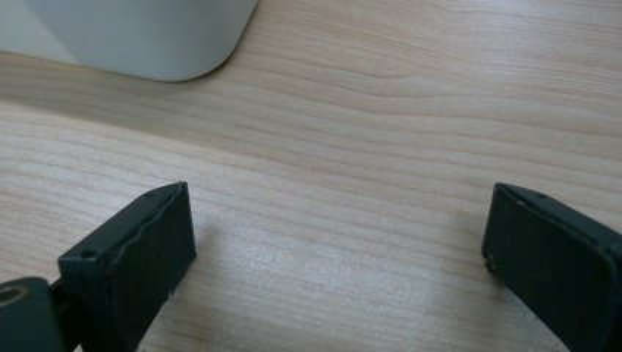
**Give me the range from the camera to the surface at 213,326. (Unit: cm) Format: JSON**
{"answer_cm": 8.9}

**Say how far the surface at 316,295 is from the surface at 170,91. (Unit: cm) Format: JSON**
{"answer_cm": 9.7}

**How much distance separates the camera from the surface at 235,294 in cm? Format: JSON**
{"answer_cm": 9.3}

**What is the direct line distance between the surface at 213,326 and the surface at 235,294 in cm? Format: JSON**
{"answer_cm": 1.0}

